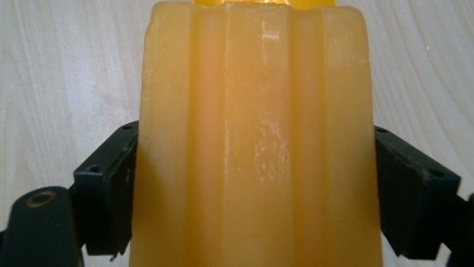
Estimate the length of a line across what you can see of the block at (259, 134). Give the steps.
Physical span ≈ 6.7 cm
Endpoints: (139, 134), (373, 134)
Span in pixels = 373 - 139 = 234 px
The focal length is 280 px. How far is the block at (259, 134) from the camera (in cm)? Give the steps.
Distance from the camera = focal length * physical span / span in pixels = 280 * 6.7 / 234 = 8.0 cm
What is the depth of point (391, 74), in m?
0.200
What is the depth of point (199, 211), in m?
0.074
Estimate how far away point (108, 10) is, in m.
0.207
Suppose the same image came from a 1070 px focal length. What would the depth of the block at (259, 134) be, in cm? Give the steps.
Distance from the camera = focal length * physical span / span in pixels = 1070 * 6.7 / 234 = 30.6 cm
